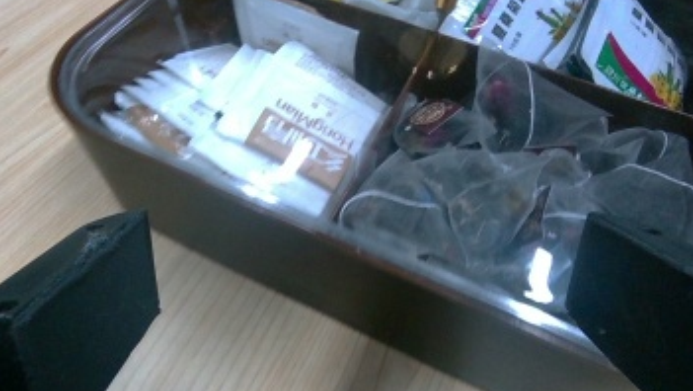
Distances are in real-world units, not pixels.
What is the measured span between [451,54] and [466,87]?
0.057ft

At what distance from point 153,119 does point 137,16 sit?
0.048 metres

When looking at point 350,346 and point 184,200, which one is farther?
point 350,346

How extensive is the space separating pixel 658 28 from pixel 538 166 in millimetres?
128

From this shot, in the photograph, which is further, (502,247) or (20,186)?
(20,186)

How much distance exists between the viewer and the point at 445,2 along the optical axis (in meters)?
0.191

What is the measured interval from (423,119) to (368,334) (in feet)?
0.301

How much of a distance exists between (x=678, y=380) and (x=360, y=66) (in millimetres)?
177

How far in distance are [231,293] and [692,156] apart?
0.639 feet

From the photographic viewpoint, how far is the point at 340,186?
0.604 feet

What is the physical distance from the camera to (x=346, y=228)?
0.449 feet

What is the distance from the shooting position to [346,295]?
149 mm

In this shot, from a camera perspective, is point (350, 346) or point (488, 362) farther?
point (350, 346)

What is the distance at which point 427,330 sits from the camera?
0.142 m

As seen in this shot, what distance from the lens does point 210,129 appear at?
17.6 cm

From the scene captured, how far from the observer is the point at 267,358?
0.537ft

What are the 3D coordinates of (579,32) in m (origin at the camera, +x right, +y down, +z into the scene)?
(0.109, -0.077, 0.210)

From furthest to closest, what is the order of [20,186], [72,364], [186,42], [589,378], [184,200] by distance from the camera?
[186,42], [20,186], [184,200], [589,378], [72,364]

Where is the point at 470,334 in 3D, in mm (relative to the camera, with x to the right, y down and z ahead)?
(38, 42, 131)

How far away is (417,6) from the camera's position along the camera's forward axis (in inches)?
9.03

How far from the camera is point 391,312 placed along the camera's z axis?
5.64 inches

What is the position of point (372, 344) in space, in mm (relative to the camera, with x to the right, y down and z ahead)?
(10, 60, 171)

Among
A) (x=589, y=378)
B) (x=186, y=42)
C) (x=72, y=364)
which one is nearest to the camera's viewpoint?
(x=72, y=364)
